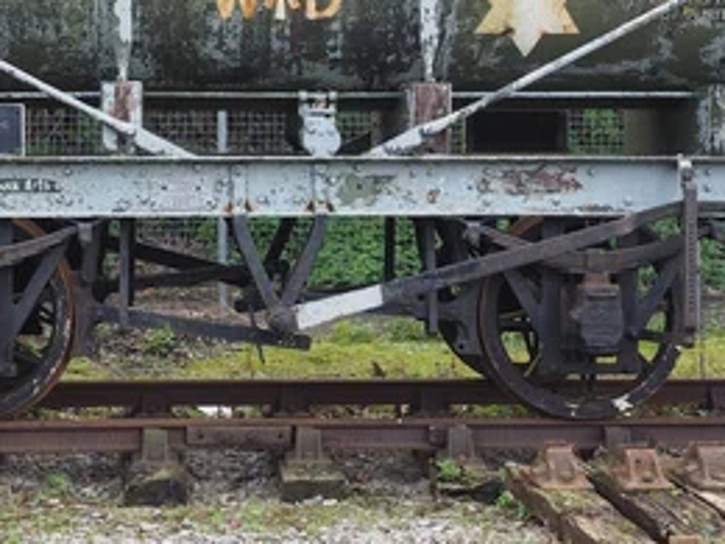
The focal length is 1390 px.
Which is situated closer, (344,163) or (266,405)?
(344,163)

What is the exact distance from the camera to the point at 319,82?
24.2 ft

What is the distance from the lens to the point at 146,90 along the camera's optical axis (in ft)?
24.2

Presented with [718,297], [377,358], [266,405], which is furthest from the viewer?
[718,297]

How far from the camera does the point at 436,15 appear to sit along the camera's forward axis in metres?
7.20

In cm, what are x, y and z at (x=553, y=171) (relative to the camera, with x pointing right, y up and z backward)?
(97, 51, -711)

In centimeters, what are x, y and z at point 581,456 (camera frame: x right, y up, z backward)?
(113, -95, -738)

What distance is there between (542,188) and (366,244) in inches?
246

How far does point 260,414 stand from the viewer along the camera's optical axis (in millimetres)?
8501

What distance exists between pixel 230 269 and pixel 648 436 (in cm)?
242

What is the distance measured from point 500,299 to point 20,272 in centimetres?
259

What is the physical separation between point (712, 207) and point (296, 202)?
7.03ft

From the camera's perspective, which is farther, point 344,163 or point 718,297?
point 718,297

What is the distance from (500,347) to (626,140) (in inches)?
98.0

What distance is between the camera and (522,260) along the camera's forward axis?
7124 millimetres

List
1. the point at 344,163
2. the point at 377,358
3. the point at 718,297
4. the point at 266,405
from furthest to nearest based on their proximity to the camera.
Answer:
the point at 718,297
the point at 377,358
the point at 266,405
the point at 344,163

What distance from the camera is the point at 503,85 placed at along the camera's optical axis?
7.54 metres

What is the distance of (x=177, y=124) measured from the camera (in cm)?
1155

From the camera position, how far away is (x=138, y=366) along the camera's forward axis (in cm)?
1056

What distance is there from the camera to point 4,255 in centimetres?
680

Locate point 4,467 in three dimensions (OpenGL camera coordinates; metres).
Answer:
(-1.86, -1.01, -7.15)

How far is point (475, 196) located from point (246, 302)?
1553 mm

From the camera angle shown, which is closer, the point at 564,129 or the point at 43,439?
the point at 43,439
